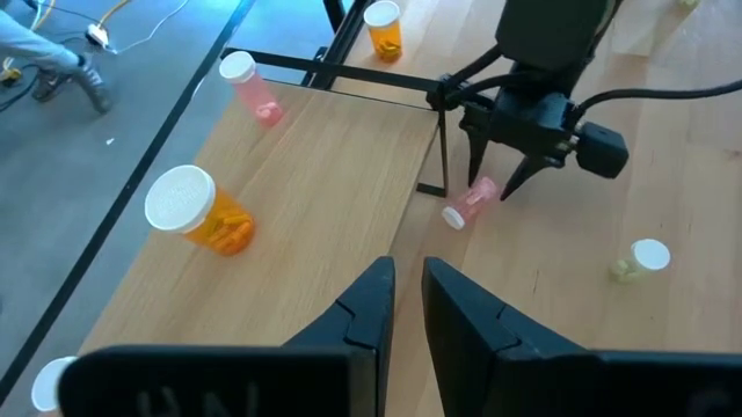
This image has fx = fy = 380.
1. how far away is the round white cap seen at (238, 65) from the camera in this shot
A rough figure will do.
About 28 cm.
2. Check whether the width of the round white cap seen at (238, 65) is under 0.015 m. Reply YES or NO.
NO.
